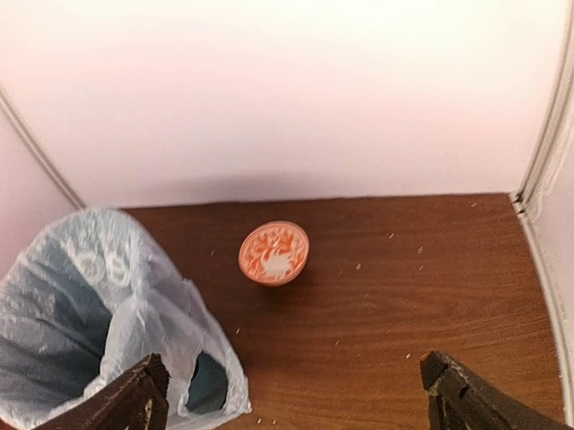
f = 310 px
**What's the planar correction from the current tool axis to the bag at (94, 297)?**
left 10.0 inches / down 5.6 inches

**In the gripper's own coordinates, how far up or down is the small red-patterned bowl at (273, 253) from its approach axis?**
down 7.5 inches

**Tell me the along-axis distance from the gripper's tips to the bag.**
approximately 7.4 inches

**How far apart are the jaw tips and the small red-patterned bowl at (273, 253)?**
approximately 17.4 inches

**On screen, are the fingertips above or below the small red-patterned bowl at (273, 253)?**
below

